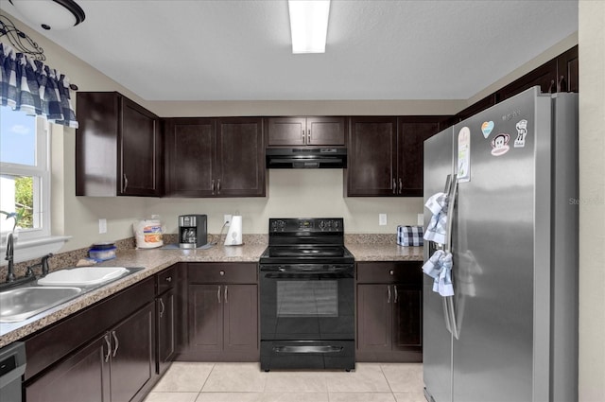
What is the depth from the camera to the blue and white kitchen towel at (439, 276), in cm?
148.2
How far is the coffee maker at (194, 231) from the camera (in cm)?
277.3
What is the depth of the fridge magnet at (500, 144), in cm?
115.9
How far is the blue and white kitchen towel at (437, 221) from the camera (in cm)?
155.4
